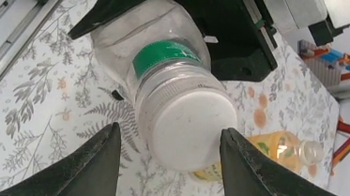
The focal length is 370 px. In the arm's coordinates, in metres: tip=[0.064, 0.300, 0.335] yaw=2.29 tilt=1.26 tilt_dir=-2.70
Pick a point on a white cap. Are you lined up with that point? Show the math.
White cap: at (196, 122)
Going straight down, the gripper lands at: (169, 135)
Gap right in the image ≈ 0.003 m
Gap up in the image ≈ 0.003 m
Image right, in the arm's axes = (cos(yaw), sin(yaw)) = (cos(2.29), sin(2.29)) = (-0.659, 0.752)
Image up, in the arm's axes = (-sin(yaw), cos(yaw)) = (-0.752, -0.659)
Move = gap right × image right + gap up × image up = 0.003 × (-0.659, 0.752) + 0.003 × (-0.752, -0.659) = (-0.004, 0.000) m
Target = tip + move = (0.064, 0.300) + (-0.004, 0.000) = (0.060, 0.300) m
Length of the move = √((-0.004)² + 0.000²) = 0.004 m
Lined up (within 0.02 m)? 0.004 < 0.02, so yes
